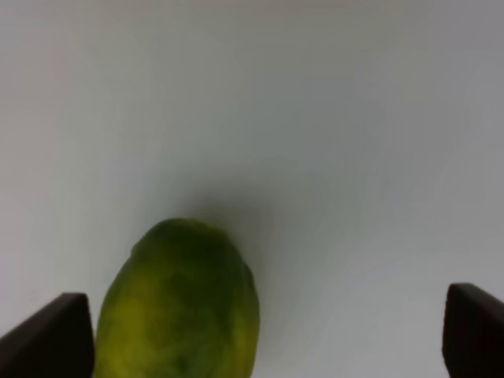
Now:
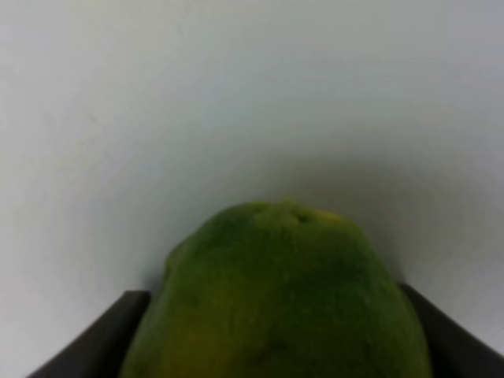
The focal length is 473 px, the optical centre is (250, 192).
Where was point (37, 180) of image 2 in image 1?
[45, 218]
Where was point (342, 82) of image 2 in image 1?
[210, 166]
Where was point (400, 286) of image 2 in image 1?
[243, 275]
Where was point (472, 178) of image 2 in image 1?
[281, 217]
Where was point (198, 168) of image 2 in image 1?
[135, 211]
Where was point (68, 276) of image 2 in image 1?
[58, 275]
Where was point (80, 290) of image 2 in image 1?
[65, 284]
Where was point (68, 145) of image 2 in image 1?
[64, 198]
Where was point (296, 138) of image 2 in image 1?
[188, 195]
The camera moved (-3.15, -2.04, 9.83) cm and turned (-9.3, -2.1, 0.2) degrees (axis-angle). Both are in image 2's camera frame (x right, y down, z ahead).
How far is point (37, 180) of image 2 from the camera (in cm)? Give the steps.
In image 1: (45, 218)
Lens distortion: small
Corrected for the turn = (45, 218) rotated by (9.3, 2.1, -0.2) degrees = (64, 142)
Disparity in y = 142 − 180 = -38 px
Pixels from centre = 142 − 192 = -50 px
Depth = (focal length × move down − pixels from centre × move ahead) ÷ disparity = (473 × (-2.04) − (-50) × 9.83) ÷ (-38) = (-964.92 − (-491.5)) ÷ (-38) = -473.42 ÷ (-38) = 12.5 cm
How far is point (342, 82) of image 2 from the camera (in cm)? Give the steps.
In image 1: (210, 166)
Lens distortion: small
Corrected for the turn = (210, 166) rotated by (9.3, 2.1, -0.2) degrees = (227, 88)
Disparity in x = 227 − 342 = -115 px
Pixels from centre = 227 − 250 = -23 px
Depth = (focal length × move right − pixels from centre × move ahead) ÷ disparity = (473 × (-3.15) − (-23) × 9.83) ÷ (-115) = (-1489.95 − (-226.09)) ÷ (-115) = -1263.86 ÷ (-115) = 11.0 cm
